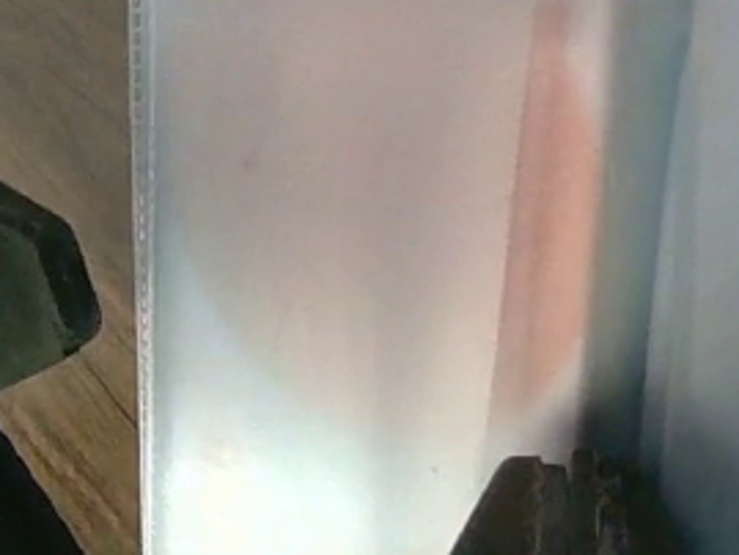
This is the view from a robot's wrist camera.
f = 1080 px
Please compare the spot at pixel (31, 218) and the spot at pixel (624, 311) and say which is nearer to the camera.
A: the spot at pixel (31, 218) B: the spot at pixel (624, 311)
Answer: B
How much is the distance from the spot at pixel (583, 399) to the spot at pixel (624, 311)?
Answer: 9 mm
What's the 3D distance the spot at pixel (31, 218) to the spot at pixel (696, 78)?
A: 78 mm B: 36 mm
Answer: A
what depth is the spot at pixel (583, 399) at
A: 90 mm B: 197 mm C: 19 mm D: 41 mm
Answer: A
Need the camera-distance difference: the spot at pixel (185, 405) minus the spot at pixel (696, 78).
A: 54 mm B: 38 mm
Answer: A
What is the distance between the camera and the spot at pixel (70, 309)?
A: 127 mm B: 31 mm C: 49 mm D: 79 mm
Answer: A
what depth is the spot at pixel (649, 454) at
A: 25 mm B: 88 mm C: 46 mm
Answer: B
What distance separates the spot at pixel (649, 454) from the spot at pixel (70, 309)?
A: 40 mm B: 69 mm C: 119 mm D: 23 mm
Answer: B
